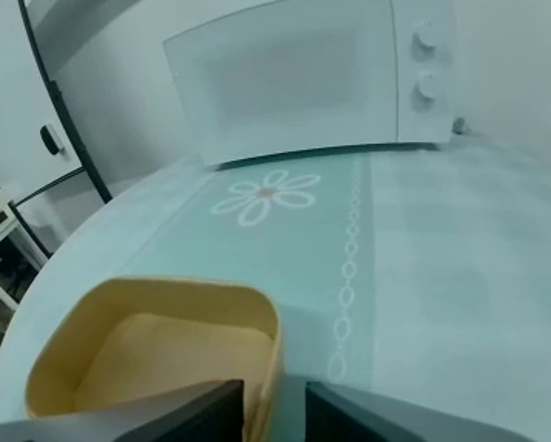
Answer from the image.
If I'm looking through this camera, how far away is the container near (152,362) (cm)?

Approximately 13.0 cm

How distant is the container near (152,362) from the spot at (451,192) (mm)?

Approximately 343 mm

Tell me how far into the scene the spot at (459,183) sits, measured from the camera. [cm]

Approximately 25.9 cm

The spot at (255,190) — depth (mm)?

Approximately 346 mm

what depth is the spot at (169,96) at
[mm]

Approximately 818 mm

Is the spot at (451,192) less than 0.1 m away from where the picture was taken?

Nope

